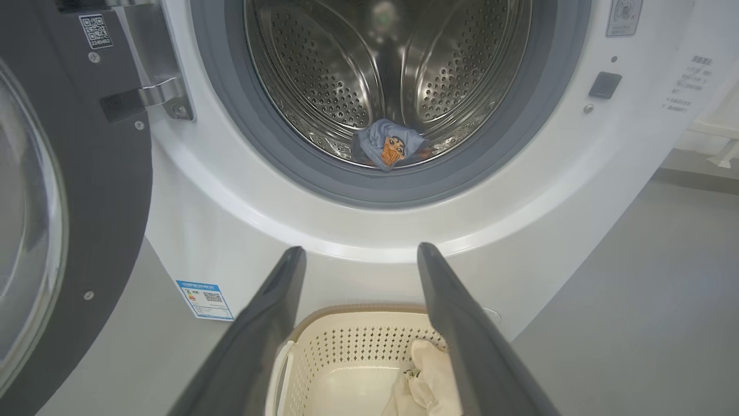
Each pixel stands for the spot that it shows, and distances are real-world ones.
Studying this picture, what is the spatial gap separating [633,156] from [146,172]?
0.47m

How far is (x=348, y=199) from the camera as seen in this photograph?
0.34 meters

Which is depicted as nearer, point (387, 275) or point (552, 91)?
point (552, 91)

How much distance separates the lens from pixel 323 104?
562mm

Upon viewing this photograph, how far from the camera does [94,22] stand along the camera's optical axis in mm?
179

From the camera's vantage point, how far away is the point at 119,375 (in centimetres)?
43.4

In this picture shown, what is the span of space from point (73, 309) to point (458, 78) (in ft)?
2.01

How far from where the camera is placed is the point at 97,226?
21.8 cm

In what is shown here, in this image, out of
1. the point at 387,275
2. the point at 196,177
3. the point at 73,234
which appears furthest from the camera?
the point at 387,275

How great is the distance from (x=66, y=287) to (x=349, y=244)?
10.75 inches

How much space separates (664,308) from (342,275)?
70.5cm

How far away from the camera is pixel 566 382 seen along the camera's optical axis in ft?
1.50

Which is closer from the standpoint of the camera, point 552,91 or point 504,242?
point 552,91

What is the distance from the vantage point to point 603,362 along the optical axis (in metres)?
0.48

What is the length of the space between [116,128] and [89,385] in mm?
472

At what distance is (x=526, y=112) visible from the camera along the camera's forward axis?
269 mm

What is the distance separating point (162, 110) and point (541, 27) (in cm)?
35.9

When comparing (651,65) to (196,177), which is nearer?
(651,65)

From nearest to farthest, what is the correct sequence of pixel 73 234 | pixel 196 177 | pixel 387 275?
pixel 73 234 → pixel 196 177 → pixel 387 275

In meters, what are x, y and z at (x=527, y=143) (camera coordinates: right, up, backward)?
(0.167, 0.062, -0.293)

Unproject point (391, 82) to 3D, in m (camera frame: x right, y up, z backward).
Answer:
(0.043, 0.225, -0.529)

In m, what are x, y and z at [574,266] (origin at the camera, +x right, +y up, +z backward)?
(0.281, -0.087, -0.377)

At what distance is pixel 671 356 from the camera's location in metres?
0.49
